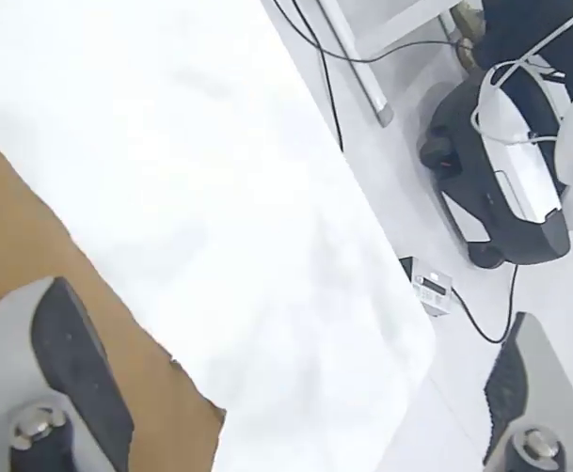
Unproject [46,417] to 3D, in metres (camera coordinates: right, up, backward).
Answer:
(-0.044, -0.033, -0.077)

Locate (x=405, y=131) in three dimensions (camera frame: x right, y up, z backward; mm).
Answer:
(417, 362, -1622)

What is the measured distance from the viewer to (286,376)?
0.34 metres

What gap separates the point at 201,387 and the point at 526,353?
23.4 cm

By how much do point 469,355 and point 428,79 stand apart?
1.08m

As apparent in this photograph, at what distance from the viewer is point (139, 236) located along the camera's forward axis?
28.2cm

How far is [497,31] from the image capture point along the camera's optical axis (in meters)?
1.99

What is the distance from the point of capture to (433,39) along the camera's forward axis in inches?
72.70

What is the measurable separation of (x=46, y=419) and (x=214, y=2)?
1.140ft

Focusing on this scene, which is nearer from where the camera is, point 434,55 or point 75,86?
point 75,86

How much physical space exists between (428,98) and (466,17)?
1.745 ft

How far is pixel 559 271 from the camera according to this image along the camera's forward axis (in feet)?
8.22

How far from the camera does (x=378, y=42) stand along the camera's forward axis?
138.6 centimetres

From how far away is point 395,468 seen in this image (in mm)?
1340

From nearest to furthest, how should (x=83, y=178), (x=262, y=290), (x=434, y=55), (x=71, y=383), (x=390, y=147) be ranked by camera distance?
(x=71, y=383) < (x=83, y=178) < (x=262, y=290) < (x=390, y=147) < (x=434, y=55)

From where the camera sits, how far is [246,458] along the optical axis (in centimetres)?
30.4

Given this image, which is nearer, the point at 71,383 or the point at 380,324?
the point at 71,383

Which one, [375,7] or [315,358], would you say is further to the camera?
[375,7]

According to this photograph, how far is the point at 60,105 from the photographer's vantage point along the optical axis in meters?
0.26

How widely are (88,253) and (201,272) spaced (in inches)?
3.00

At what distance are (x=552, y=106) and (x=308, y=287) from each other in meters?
1.65

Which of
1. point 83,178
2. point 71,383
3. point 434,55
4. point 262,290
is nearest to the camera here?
point 71,383

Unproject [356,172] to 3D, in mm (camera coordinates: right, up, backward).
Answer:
(212, 190, -1403)
